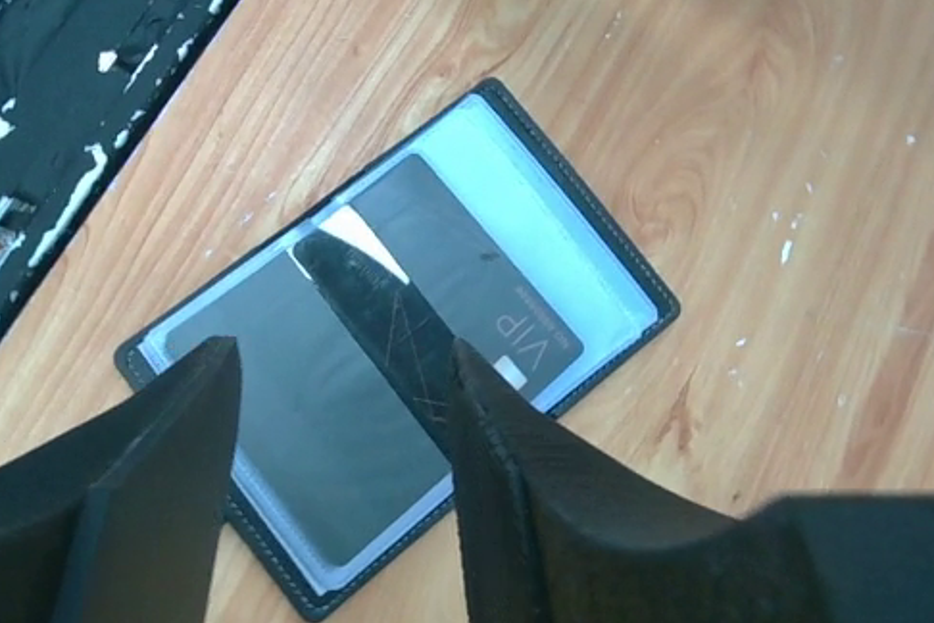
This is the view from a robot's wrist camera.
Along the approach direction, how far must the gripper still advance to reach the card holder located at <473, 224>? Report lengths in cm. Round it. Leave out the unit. 10
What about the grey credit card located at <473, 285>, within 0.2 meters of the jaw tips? yes
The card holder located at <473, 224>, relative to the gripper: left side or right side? right
